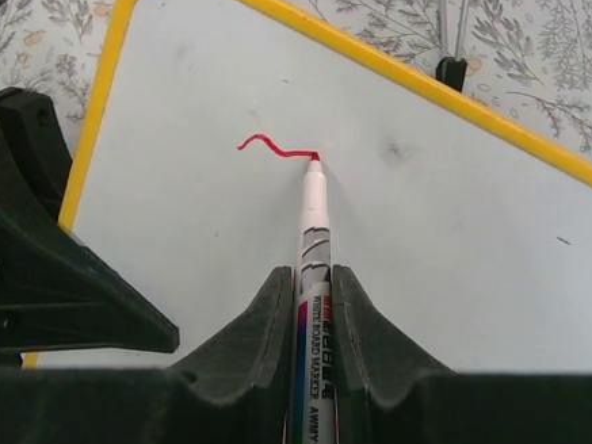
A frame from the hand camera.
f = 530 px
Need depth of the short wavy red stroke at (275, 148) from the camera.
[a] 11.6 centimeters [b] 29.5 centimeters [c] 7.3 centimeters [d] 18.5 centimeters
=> d
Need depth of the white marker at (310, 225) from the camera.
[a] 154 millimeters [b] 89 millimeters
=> a
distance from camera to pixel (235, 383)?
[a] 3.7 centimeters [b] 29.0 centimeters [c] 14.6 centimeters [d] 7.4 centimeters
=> d
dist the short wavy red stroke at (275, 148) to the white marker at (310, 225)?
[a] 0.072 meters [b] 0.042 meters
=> b
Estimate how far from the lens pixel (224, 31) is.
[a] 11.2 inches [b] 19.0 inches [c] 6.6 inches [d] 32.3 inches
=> c
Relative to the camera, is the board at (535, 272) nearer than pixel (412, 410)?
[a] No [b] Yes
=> a
